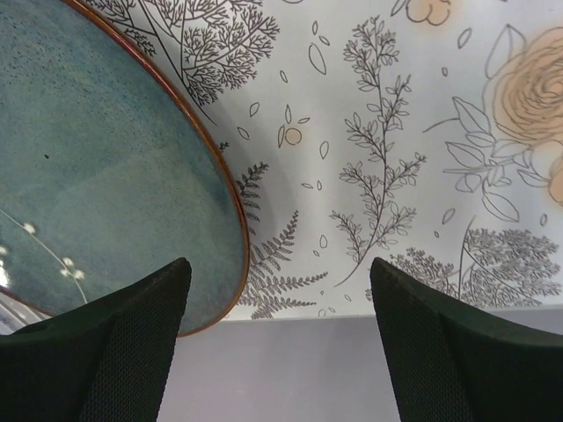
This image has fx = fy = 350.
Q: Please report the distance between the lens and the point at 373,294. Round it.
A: 14cm.
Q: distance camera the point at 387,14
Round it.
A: 11cm.
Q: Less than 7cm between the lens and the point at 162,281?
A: No.
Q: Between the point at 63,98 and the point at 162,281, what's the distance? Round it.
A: 9cm.
